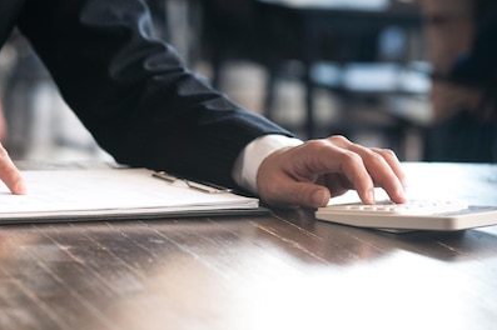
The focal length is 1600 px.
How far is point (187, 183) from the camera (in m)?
1.473
